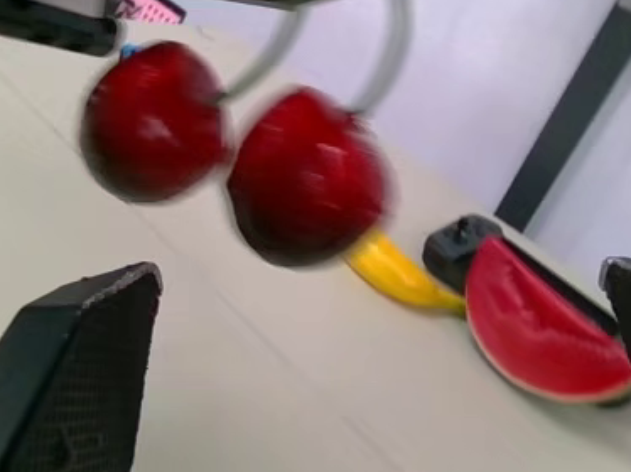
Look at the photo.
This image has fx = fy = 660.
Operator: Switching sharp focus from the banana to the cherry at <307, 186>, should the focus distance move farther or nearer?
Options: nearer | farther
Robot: nearer
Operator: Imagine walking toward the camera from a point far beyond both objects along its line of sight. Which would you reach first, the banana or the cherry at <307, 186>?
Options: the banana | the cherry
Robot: the banana
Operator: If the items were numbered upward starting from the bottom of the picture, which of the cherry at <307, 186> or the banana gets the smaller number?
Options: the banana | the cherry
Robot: the banana
